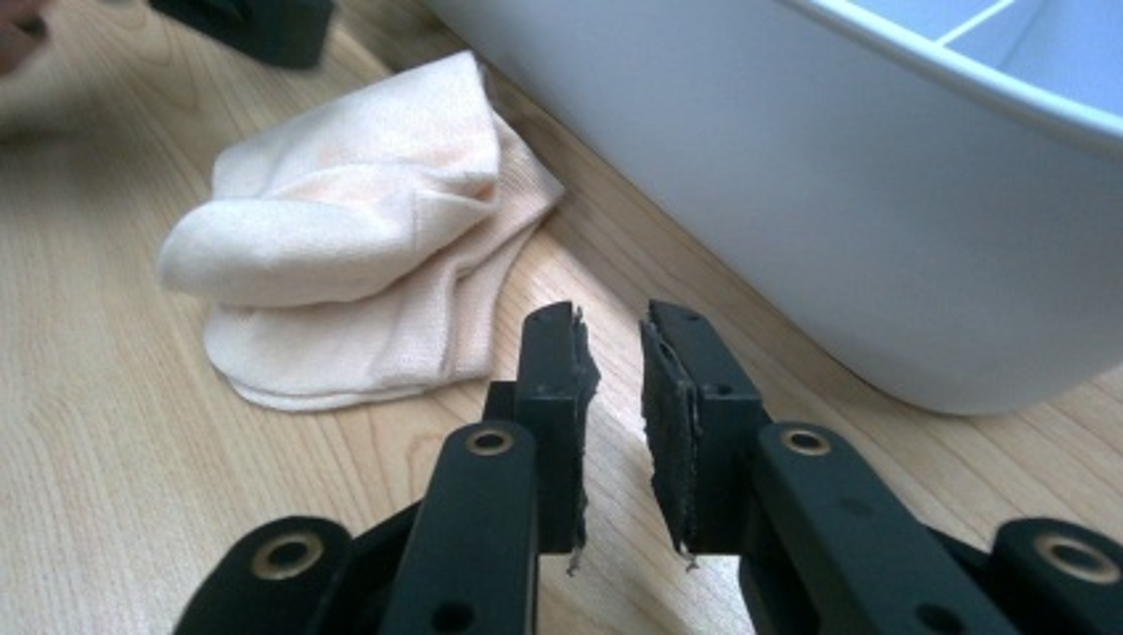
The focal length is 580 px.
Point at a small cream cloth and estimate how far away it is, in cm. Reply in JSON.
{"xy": [348, 247], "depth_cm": 13.1}
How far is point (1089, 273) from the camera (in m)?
0.076
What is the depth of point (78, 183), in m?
0.199
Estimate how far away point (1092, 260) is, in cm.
7.4
